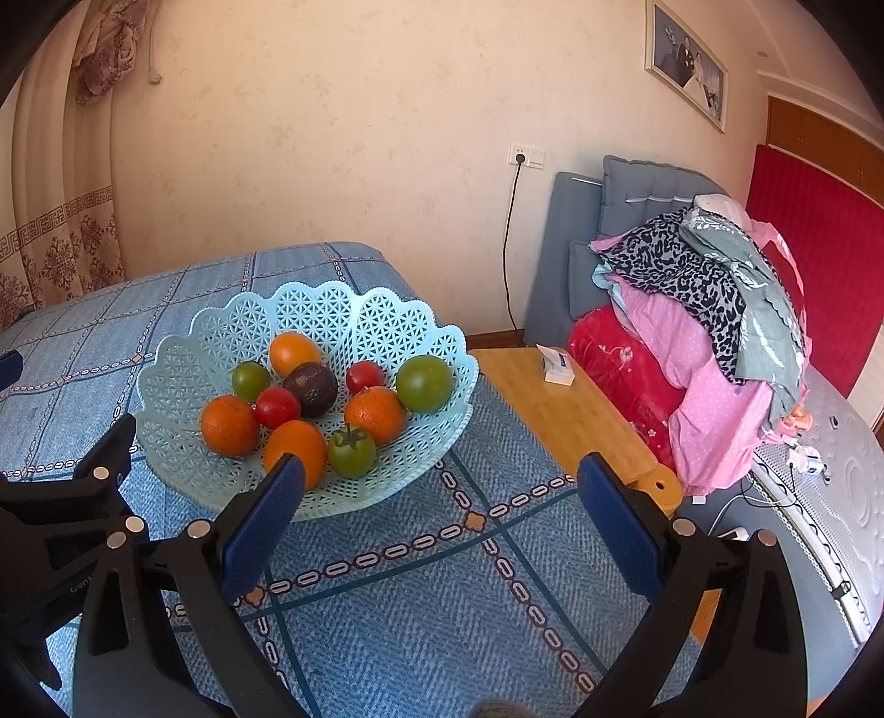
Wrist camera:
Prompt: the move from the larger green tomato at x=424, y=384 to the dark avocado at x=311, y=388 in camera left/right, up/down, forward/back? (in centimeters) Use signs: + is left and up and forward. Format: JSON
Response: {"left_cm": 7.2, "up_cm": -0.4, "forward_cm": 1.3}

Prompt: Is the larger green tomato at x=424, y=384 narrow enough to fit between fingers that open to 5.6 centimeters? Format: JSON
Response: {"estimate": true}

